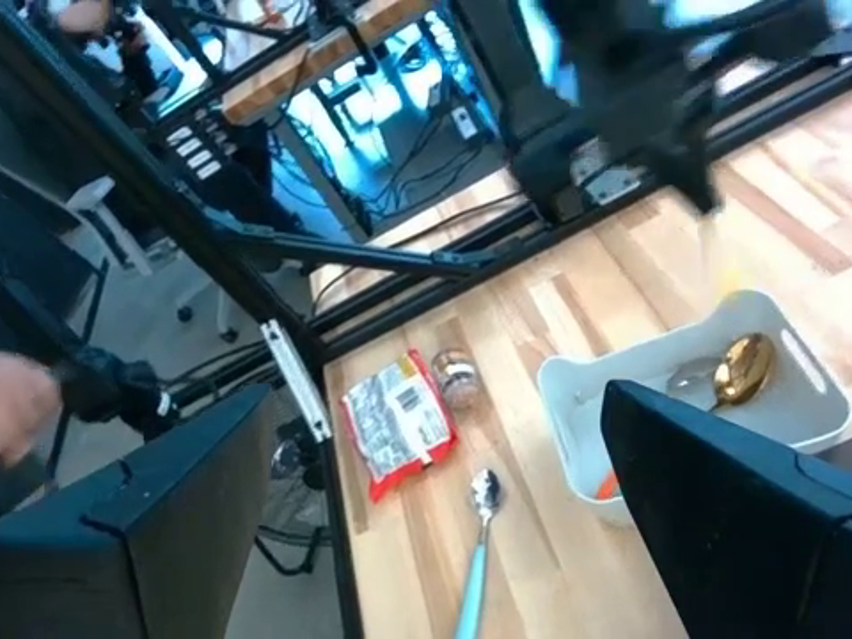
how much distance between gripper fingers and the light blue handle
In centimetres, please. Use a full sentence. Measured from the fingertips, the light blue handle is 44.0 centimeters away.
